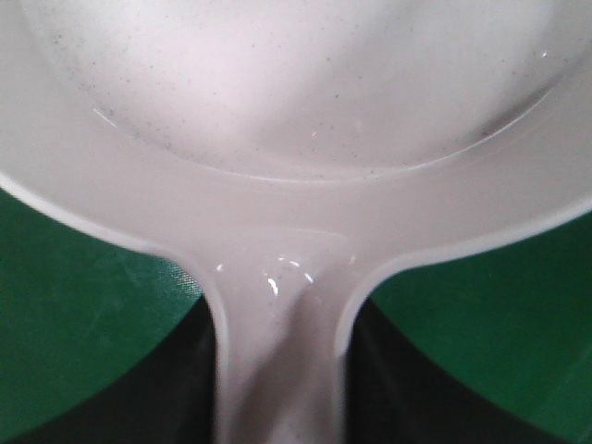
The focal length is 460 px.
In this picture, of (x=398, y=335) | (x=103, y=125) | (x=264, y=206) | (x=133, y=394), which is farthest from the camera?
(x=103, y=125)

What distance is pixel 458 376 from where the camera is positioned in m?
0.190

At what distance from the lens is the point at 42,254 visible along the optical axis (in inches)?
8.24

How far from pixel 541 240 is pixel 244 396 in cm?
15.1

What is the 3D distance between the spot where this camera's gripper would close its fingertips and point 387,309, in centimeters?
8.1

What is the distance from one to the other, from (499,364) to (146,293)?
157 millimetres

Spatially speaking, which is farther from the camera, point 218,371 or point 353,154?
point 353,154

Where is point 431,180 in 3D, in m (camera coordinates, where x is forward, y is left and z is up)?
(0.144, -0.046, 0.007)

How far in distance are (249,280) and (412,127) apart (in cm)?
8.7

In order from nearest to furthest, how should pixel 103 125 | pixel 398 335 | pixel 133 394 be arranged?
pixel 133 394, pixel 398 335, pixel 103 125

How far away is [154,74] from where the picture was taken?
0.161 metres

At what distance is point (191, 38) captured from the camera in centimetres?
15.8

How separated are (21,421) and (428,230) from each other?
0.237 metres

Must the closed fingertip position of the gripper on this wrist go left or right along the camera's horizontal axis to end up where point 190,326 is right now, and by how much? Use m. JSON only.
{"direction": "left", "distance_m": 0.019}

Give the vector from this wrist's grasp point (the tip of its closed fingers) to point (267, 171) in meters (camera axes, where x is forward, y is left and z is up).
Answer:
(0.039, 0.006, 0.041)

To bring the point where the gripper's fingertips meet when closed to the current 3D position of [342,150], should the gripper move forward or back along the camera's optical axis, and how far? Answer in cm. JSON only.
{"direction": "forward", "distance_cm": 3.9}

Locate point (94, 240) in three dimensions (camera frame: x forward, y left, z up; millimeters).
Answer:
(201, 82, -17)

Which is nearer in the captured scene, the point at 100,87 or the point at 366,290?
the point at 366,290

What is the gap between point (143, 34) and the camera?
16.0cm

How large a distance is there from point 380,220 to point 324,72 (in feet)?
0.208

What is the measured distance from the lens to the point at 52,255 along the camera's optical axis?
0.685 ft

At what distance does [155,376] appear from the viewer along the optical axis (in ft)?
0.238

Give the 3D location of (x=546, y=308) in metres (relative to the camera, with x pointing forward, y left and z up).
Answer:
(0.186, -0.106, -0.043)

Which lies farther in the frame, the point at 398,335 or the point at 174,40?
the point at 174,40

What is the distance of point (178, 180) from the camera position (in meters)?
0.143

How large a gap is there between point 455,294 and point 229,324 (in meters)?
0.127

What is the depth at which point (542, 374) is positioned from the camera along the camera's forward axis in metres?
0.194
